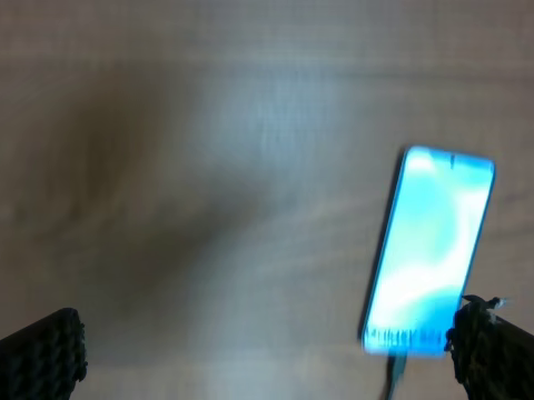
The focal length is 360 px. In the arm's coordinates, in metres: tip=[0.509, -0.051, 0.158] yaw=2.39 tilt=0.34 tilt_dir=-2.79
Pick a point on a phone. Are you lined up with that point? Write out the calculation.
Phone: pixel (441, 192)
Spot straight below the gripper: (221, 213)
Gap right in the image ≈ 0.159 m
Gap up in the image ≈ 0.014 m
Image right, in the arm's axes = (cos(yaw), sin(yaw)) = (cos(2.39), sin(2.39)) = (-0.731, 0.683)
Image up, in the arm's axes = (-sin(yaw), cos(yaw)) = (-0.683, -0.731)
Move = gap right * image right + gap up * image up = 0.159 * (-0.731, 0.683) + 0.014 * (-0.683, -0.731) = (-0.126, 0.098) m
New position = tip + move = (0.509, -0.051) + (-0.126, 0.098) = (0.383, 0.047) m
Length of the move = sqrt((-0.126)^2 + 0.098^2) = 0.160 m
Lined up (within 0.02 m)? 0.160 >= 0.02, so no
